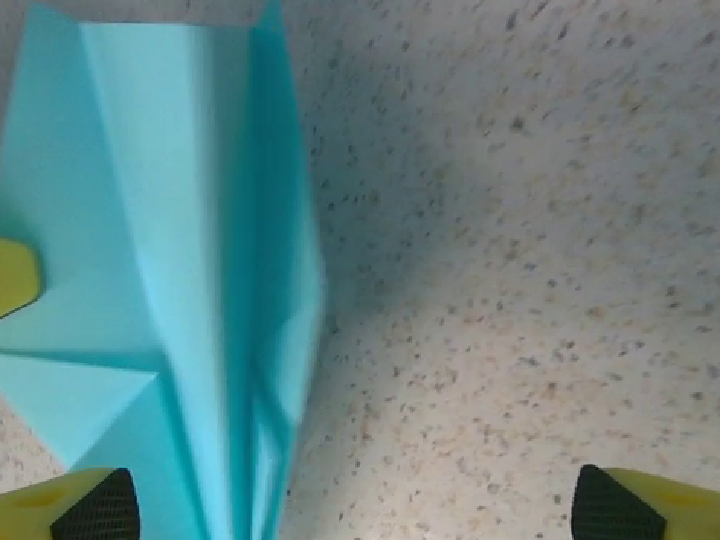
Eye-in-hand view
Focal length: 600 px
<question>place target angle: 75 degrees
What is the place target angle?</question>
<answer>The place target angle is 75 degrees.</answer>
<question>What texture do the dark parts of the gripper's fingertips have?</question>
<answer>They have fine ridges.</answer>
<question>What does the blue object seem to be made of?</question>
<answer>It seems to be made of paper.</answer>
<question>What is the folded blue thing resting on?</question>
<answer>It is resting on a pale, speckled surface.</answer>
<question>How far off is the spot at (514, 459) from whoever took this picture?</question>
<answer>Approximately 16.9 cm</answer>
